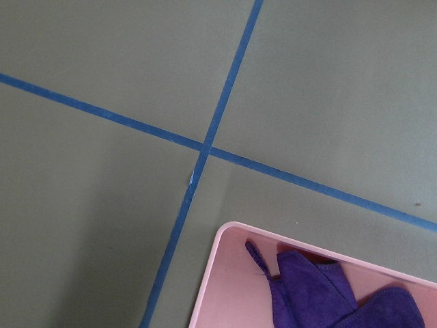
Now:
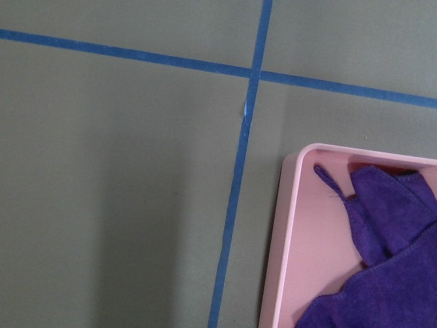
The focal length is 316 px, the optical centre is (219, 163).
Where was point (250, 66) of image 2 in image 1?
[202, 141]
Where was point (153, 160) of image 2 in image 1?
[95, 211]
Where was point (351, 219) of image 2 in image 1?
[274, 300]
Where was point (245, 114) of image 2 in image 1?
[190, 183]
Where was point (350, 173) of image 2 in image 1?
[277, 253]
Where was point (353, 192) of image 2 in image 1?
[278, 272]
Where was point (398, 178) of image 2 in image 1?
[318, 265]
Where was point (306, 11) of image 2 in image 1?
[258, 105]
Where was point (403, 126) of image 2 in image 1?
[331, 217]
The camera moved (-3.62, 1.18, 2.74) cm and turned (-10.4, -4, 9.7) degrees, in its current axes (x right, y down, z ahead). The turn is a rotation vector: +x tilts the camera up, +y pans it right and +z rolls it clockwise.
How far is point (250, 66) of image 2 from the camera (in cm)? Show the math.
In image 1: (202, 141)
Lens distortion: small
Without the rotation = (202, 141) rotated by (10.4, 4, -9.7) degrees = (215, 84)
Parallax in x = 215 - 250 = -35 px
Pixels from centre = 215 - 219 = -4 px
Depth = (focal length · move right - pixels from centre · move ahead) / parallax = (316 · (-3.62) - (-4) · 2.74) / (-35) = (-1143.92 - (-10.96)) / (-35) = -1132.96 / (-35) = 32.4 cm
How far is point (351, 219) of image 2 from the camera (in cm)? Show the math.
In image 1: (274, 300)
Lens distortion: small
Without the rotation = (274, 300) rotated by (10.4, 4, -9.7) degrees = (310, 226)
Parallax in x = 310 - 351 = -41 px
Pixels from centre = 310 - 219 = 91 px
Depth = (focal length · move right - pixels from centre · move ahead) / parallax = (316 · (-3.62) - 91 · 2.74) / (-41) = (-1143.92 - 249.34) / (-41) = -1393.26 / (-41) = 34.0 cm
